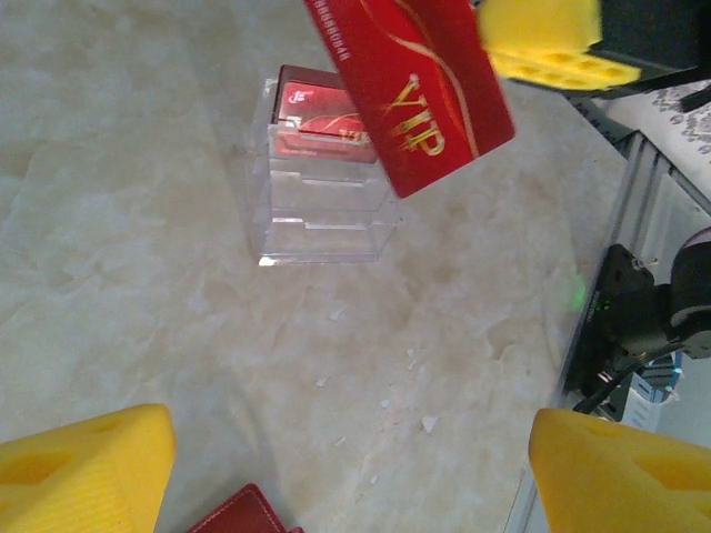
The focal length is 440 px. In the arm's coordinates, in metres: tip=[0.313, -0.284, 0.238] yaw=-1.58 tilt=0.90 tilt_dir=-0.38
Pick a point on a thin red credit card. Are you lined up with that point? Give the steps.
Thin red credit card: at (411, 60)
Spot straight below the gripper: (207, 432)
Gap right in the picture ≈ 0.025 m
Gap up in the picture ≈ 0.122 m
Picture right, in the arm's axes = (cos(yaw), sin(yaw)) = (cos(-1.58), sin(-1.58)) = (-0.009, -1.000)
Picture up, in the arm's axes = (-sin(yaw), cos(yaw)) = (1.000, -0.009)
Move = gap right × picture right + gap up × picture up = 0.025 × (-0.009, -1.000) + 0.122 × (1.000, -0.009) = (0.122, -0.026) m
Target = tip + move = (0.313, -0.284) + (0.122, -0.026) = (0.435, -0.310) m
Length of the move = √(0.122² + (-0.026)²) = 0.125 m
Lined up (within 0.02 m)? 0.125 ≥ 0.02, so no
